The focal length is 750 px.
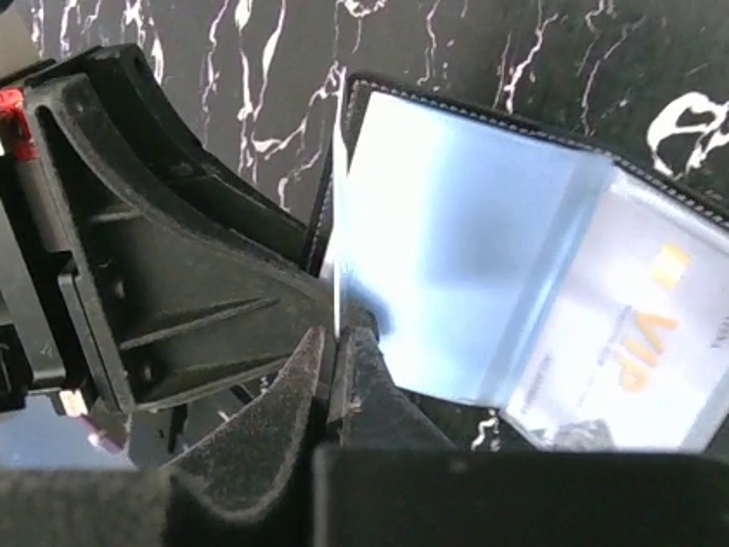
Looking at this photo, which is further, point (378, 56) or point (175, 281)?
point (378, 56)

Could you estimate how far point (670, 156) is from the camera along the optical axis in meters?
0.208

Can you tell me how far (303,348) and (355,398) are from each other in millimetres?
29

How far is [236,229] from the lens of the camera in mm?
250

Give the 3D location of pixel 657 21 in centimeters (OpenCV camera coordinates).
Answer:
(8.1, -7.0, 20.5)

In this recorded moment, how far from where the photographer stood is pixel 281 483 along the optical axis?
0.073 meters

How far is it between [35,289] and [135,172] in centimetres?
4.3

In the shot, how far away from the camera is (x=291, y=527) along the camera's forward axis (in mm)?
67

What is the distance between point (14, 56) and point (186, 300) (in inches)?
3.46

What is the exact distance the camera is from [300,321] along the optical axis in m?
0.239

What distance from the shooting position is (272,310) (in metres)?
0.237

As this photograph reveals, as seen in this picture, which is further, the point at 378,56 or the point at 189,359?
the point at 378,56

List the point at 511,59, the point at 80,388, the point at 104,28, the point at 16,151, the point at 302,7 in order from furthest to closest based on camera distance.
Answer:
the point at 104,28 → the point at 302,7 → the point at 511,59 → the point at 80,388 → the point at 16,151

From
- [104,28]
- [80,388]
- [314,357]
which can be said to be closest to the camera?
[314,357]

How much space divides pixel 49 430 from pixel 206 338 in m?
0.465

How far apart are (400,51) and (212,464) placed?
0.225m

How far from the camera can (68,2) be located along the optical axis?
0.486 metres

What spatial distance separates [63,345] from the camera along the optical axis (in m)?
0.221

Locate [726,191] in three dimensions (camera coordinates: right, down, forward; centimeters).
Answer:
(9.7, -2.2, 19.9)

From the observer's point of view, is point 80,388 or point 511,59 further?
point 511,59

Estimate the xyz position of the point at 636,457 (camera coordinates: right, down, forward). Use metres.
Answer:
(0.012, 0.008, 0.034)

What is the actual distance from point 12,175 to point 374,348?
0.129 metres

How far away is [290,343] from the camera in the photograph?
242 mm
